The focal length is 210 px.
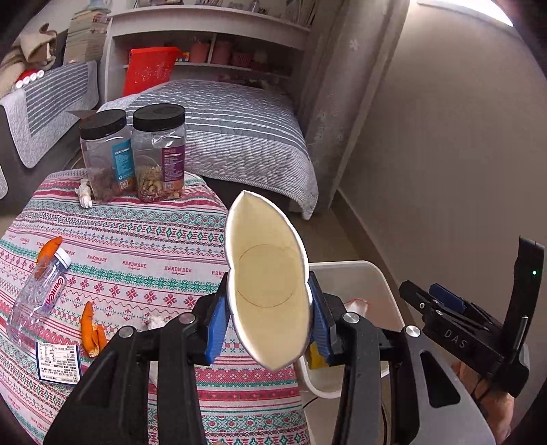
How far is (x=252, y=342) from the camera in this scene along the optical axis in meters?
0.089

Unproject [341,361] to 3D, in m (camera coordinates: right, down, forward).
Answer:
(0.027, 0.051, 0.065)

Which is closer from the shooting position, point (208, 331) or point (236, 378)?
point (208, 331)

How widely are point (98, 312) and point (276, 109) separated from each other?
0.640 m

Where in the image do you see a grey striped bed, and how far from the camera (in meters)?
(232, 130), 0.414 meters

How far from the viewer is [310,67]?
56.2 cm

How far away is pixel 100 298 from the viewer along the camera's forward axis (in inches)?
8.37

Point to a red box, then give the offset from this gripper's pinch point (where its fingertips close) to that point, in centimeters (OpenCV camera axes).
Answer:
(150, 68), offset (-43.4, -61.2, 38.7)

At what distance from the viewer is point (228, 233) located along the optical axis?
0.113 metres

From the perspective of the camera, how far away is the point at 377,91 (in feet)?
1.642

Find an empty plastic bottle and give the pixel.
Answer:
(38,301)

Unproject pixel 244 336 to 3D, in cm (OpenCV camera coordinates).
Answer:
(-1.2, 5.2, 9.0)

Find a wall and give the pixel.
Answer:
(444, 154)

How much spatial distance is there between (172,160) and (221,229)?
0.146m

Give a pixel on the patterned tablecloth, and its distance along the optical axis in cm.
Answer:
(137, 260), 27.3 cm

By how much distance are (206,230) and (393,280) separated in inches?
25.04

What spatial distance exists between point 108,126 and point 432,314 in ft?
1.501

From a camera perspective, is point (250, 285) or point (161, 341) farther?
point (250, 285)

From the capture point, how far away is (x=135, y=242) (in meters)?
0.294

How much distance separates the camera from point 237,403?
0.596 feet

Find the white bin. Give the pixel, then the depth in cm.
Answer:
[376, 274], 38.8 cm

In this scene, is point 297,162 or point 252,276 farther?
point 297,162

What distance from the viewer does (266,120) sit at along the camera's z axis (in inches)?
17.86
